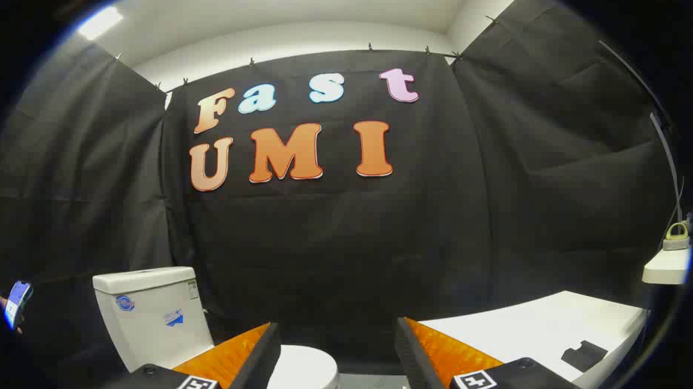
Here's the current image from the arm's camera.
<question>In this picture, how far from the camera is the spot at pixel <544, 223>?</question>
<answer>Maybe 98.5 cm.</answer>
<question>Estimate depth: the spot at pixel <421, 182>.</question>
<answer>119.8 cm from the camera.</answer>
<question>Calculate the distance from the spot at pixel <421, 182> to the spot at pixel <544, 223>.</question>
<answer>About 78.1 cm, straight-line.</answer>
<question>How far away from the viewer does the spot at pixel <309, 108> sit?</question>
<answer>Approximately 134.5 cm.</answer>
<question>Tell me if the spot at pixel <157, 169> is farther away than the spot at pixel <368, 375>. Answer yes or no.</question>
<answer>yes</answer>
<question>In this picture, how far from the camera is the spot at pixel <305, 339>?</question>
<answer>It's 117.8 cm away.</answer>
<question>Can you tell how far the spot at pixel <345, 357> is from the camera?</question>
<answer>It's 113.5 cm away.</answer>
